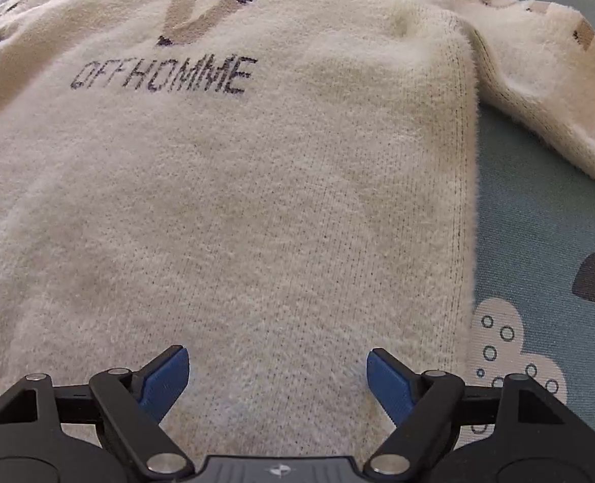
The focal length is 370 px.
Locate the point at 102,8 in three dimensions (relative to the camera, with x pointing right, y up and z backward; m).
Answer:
(-0.190, 0.240, -0.292)

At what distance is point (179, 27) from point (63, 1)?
7.18 inches

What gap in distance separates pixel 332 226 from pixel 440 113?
0.10m

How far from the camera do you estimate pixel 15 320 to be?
0.567 feet

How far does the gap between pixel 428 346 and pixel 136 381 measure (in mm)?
130

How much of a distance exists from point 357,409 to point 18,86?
36.6 cm

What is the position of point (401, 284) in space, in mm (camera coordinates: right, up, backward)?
(50, -20, -179)

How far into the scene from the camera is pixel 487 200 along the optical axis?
7.98 inches

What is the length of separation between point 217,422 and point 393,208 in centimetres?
13.7

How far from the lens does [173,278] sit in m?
0.18

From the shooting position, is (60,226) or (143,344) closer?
(143,344)

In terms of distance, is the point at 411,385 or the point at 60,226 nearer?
the point at 411,385

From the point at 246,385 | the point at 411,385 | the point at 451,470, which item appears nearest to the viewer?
the point at 451,470

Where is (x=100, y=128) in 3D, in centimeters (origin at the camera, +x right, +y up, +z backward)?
(-13.1, 7.9, -22.5)

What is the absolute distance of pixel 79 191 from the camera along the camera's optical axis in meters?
0.20

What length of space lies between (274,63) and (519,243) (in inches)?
7.67

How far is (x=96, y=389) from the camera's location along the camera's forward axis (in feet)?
0.26

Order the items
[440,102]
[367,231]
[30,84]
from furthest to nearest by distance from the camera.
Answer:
[30,84] > [440,102] > [367,231]

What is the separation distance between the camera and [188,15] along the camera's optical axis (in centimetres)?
27.5

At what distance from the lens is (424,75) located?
228 mm

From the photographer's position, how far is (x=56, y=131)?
0.23 metres

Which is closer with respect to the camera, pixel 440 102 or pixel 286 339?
pixel 286 339

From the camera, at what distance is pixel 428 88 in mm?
223
